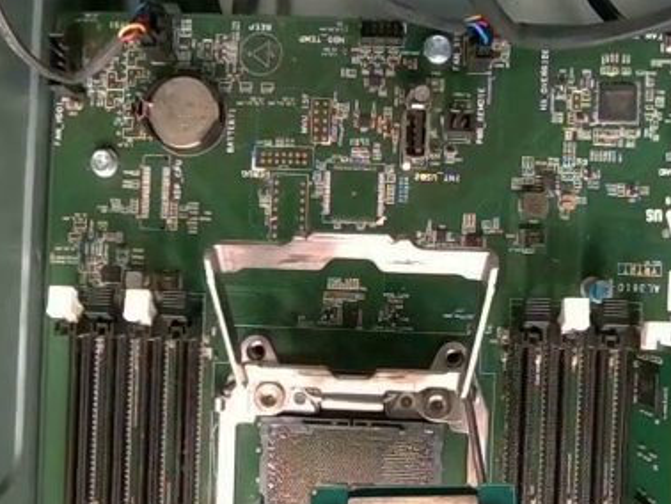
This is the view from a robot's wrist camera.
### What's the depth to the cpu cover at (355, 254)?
19.9 cm

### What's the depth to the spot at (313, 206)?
20.2 cm

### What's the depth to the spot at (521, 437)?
19.1 cm

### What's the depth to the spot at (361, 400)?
19.0 cm

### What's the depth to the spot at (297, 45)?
20.4 cm

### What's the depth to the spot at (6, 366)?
19.1 cm

